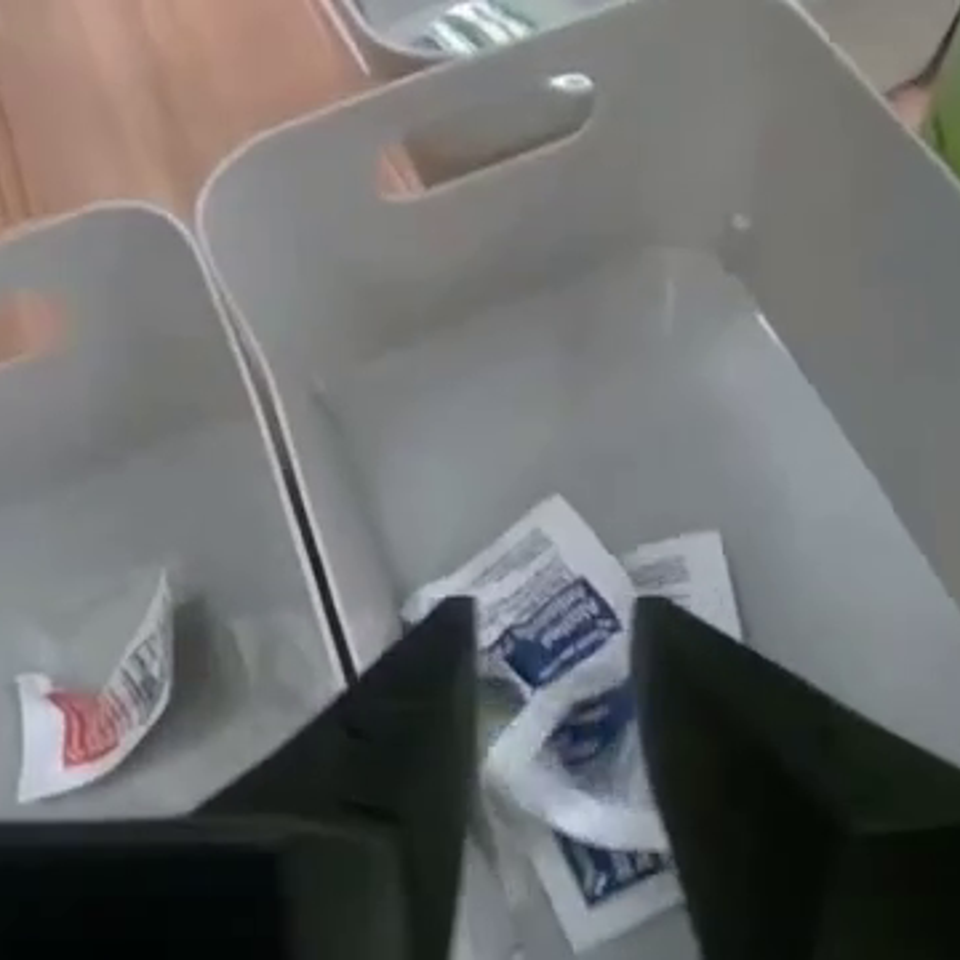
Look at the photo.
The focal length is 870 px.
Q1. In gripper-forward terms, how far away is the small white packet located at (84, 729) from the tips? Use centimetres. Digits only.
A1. 8.1

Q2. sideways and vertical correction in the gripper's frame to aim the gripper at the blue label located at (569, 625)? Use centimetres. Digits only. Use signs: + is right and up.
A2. 0.9, -4.4

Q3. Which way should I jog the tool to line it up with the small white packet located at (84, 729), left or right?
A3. left

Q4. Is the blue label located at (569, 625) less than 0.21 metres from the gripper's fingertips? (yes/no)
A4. yes

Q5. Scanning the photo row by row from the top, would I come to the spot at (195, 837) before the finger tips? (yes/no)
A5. no

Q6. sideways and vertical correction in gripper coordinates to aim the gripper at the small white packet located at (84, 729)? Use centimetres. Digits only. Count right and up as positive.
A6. -11.0, -7.6

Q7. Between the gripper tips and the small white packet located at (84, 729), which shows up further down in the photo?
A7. the small white packet located at (84, 729)

